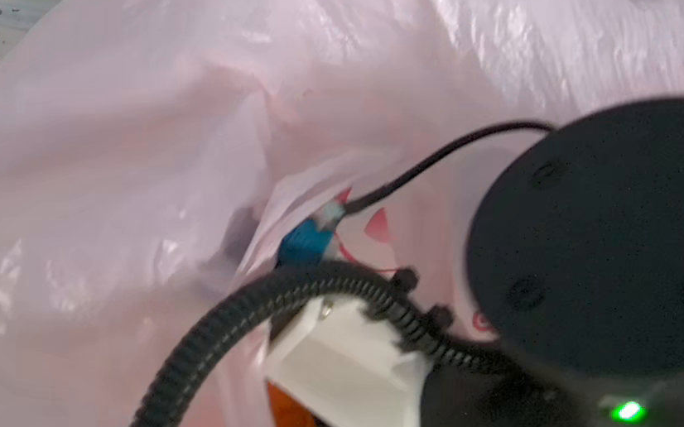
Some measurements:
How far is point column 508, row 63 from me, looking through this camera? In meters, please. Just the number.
0.250

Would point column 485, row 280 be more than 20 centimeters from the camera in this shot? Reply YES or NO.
NO

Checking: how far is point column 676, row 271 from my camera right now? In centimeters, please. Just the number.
11.5

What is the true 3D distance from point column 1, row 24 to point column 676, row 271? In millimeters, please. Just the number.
328

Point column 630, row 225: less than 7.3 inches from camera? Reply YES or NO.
YES

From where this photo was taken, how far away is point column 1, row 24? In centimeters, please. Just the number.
29.0

